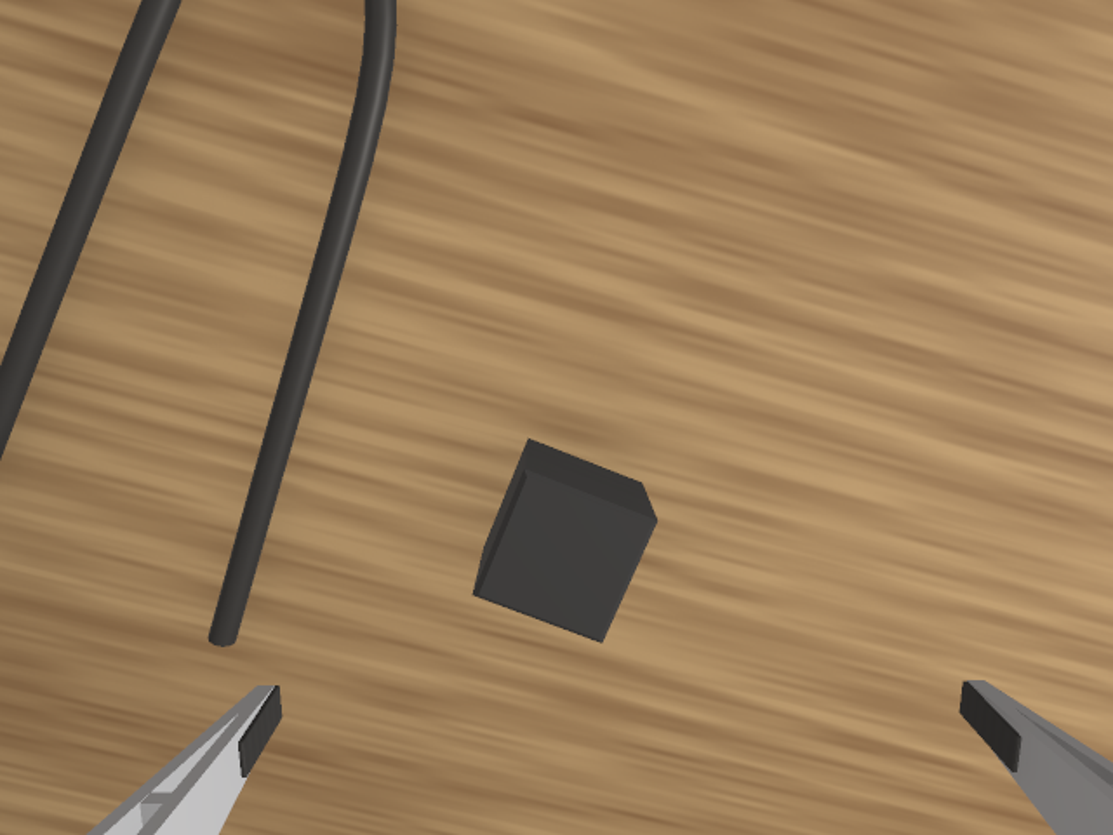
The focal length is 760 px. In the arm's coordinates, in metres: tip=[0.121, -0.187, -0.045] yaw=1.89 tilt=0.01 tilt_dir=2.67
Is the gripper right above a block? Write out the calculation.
Block: pixel (566, 541)
Going straight down, the gripper lands at: (602, 584)
Gap right in the image ≈ -0.009 m
Gap up in the image ≈ 0.009 m
Image right, in the arm's axes = (cos(yaw), sin(yaw)) = (cos(1.89), sin(1.89)) = (-0.314, 0.949)
Image up, in the arm's axes = (-sin(yaw), cos(yaw)) = (-0.949, -0.314)
Move = gap right · image right + gap up · image up = -0.009 · (-0.314, 0.949) + 0.009 · (-0.949, -0.314) = (-0.006, -0.011) m
Target = tip + move = (0.121, -0.187) + (-0.006, -0.011) = (0.115, -0.198) m
Length of the move = √((-0.006)² + (-0.011)²) = 0.013 m
Lined up (within 0.02 m)? 0.013 < 0.02, so yes
